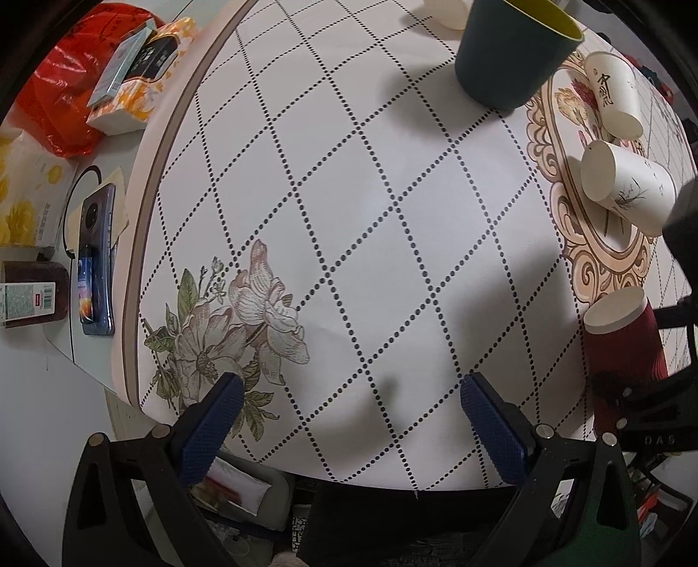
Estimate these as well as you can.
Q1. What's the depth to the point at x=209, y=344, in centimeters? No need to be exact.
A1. The point at x=209, y=344 sits about 18 centimeters away.

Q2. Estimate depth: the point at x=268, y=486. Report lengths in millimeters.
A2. It's 472 millimeters away.

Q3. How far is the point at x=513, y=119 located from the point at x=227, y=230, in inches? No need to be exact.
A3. 9 inches or so.

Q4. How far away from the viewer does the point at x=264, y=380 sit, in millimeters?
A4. Roughly 175 millimeters.

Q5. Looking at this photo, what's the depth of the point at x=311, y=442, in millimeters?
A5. That's 174 millimeters.

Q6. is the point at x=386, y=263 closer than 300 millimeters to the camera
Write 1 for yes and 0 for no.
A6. 1

